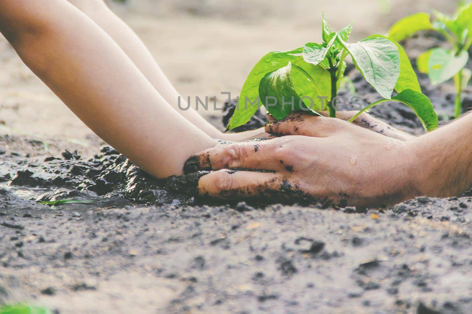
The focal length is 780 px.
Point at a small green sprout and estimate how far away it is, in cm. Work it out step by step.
Position in the image: (326, 75)
Opposite edges: (243, 85), (414, 71)
Apparent span = √((414 − 243)² + (85 − 71)²) = 172 px
True span ≈ 14.3 cm
Distance = focal length × true span ÷ apparent span = 780 × 14.3 ÷ 172 = 64.8 cm
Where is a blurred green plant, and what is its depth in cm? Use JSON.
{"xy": [459, 42], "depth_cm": 76.1}
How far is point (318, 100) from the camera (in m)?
0.68
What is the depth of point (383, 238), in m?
0.54
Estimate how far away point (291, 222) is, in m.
0.57
